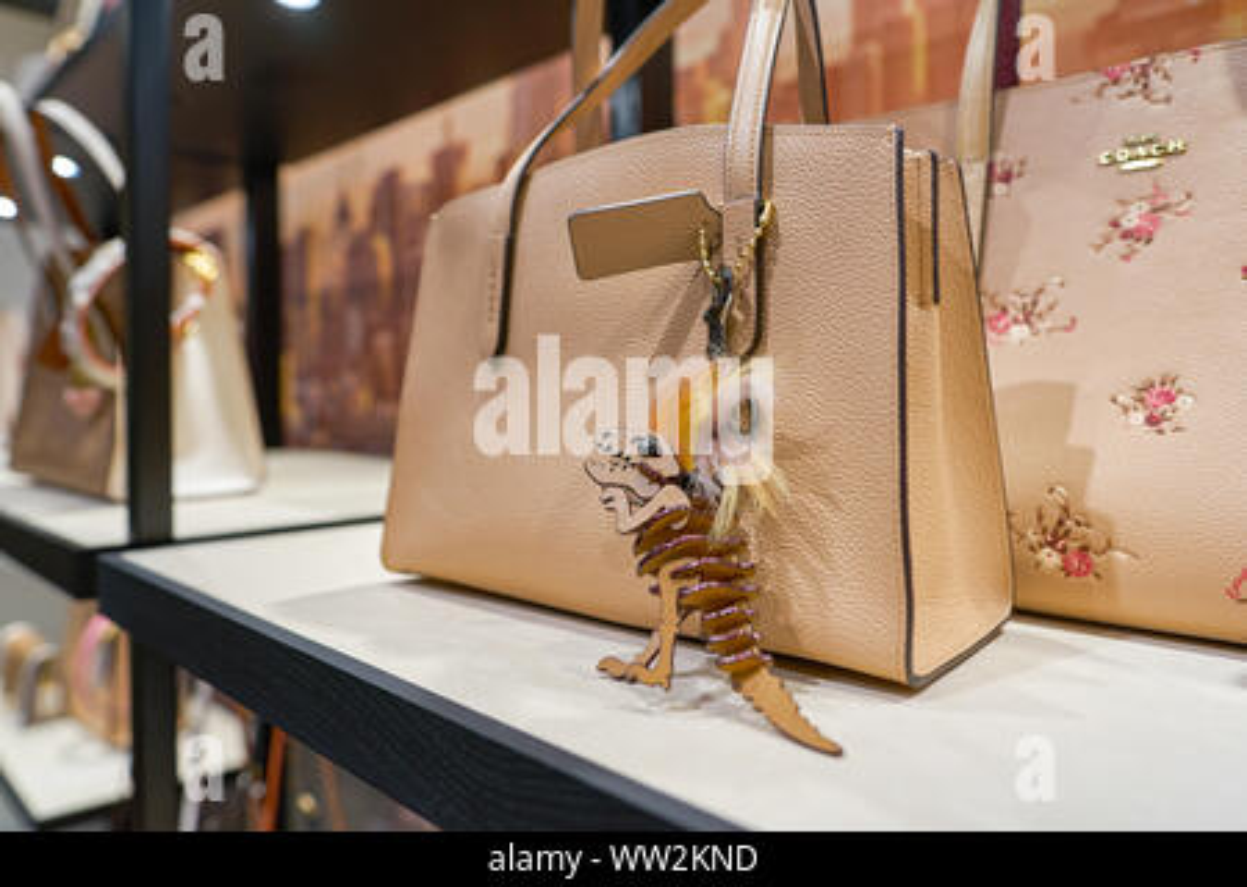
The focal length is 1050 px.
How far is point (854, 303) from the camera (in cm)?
37.5
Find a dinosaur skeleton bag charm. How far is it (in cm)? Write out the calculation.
Position in the image: (694, 555)
Opposite edges: (660, 400), (802, 744)
Size in the image = √((802 − 660)² + (744 − 400)²) = 372 px
True size ≈ 13.0 cm
Depth = focal length × true size ÷ size in the image = 1050 × 13.0 ÷ 372 = 36.7 cm
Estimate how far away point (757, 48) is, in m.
0.402
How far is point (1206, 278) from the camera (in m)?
0.426
